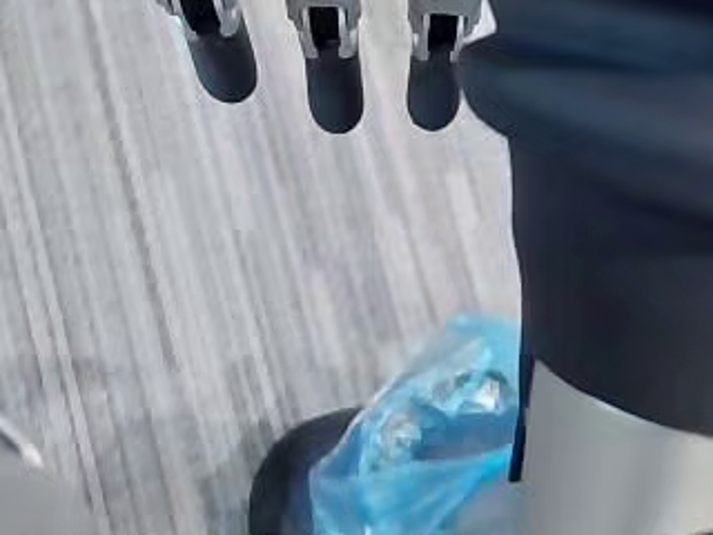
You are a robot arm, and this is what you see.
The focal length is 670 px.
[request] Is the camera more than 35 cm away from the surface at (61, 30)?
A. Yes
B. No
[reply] A
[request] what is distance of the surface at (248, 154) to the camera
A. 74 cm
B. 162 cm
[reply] A
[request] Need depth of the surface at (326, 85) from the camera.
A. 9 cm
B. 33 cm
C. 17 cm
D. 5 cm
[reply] C
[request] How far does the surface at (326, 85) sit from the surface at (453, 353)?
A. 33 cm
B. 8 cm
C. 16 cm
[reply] A
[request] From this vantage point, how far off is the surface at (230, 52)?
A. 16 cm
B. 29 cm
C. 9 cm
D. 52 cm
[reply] A
